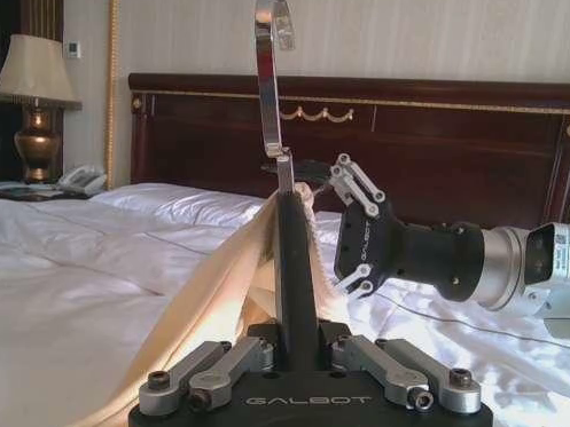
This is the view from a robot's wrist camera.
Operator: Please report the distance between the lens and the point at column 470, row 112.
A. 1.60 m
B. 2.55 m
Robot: A.
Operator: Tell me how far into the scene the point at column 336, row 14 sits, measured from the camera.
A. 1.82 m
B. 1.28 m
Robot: A.
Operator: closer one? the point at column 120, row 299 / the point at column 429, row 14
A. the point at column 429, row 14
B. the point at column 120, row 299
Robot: B.
